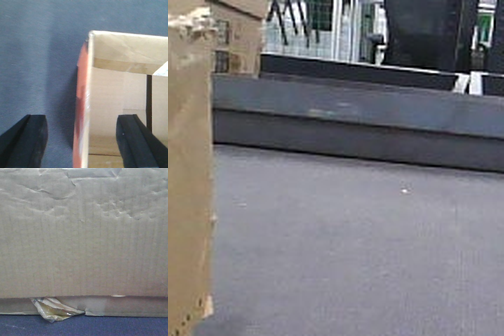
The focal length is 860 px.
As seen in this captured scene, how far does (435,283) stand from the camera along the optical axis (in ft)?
2.038

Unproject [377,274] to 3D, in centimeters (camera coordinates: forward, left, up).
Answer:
(62.1, -3.0, -7.7)

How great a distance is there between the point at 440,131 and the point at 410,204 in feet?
0.565

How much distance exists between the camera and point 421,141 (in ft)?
3.126

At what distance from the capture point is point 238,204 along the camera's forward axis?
32.09 inches

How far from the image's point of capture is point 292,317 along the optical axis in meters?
0.529

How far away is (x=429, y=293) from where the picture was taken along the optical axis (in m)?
0.598

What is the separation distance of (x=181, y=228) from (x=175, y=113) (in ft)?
0.277

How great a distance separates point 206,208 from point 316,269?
0.093m

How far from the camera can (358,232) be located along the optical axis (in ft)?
2.442

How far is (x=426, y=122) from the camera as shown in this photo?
0.957 metres

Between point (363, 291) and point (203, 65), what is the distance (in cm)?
19.3

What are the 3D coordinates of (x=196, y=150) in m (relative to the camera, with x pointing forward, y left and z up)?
(0.511, 0.080, 0.010)

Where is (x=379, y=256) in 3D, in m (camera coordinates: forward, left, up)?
(0.665, -0.034, -0.069)

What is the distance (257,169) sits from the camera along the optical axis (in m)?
0.930

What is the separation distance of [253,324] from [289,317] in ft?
0.084

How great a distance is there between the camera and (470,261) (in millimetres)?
644
